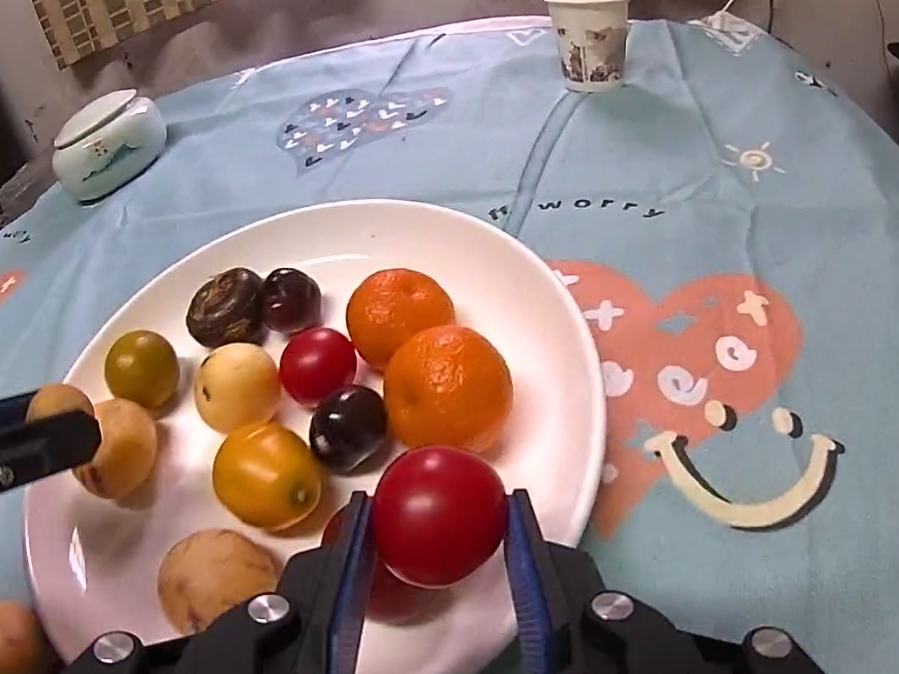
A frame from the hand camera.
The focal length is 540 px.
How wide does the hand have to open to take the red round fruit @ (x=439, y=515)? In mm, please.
29 millimetres

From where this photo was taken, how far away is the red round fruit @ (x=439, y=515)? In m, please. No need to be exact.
0.11 metres

